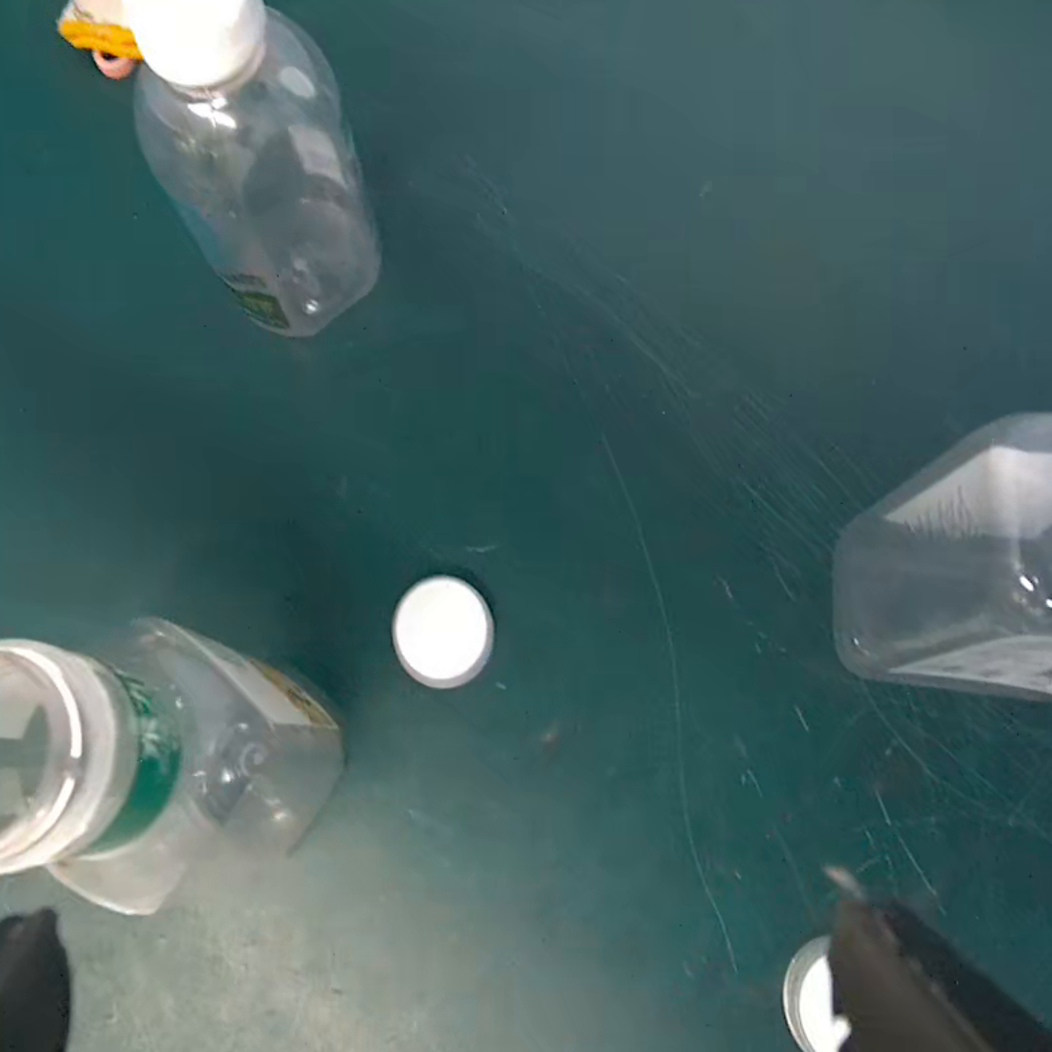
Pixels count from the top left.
Operator: open gripper how much for the small cap at 446,627?
Robot: 40 mm
Operator: Work out how far the small cap at 446,627 is from the camera's viewpoint.
Robot: 364 mm
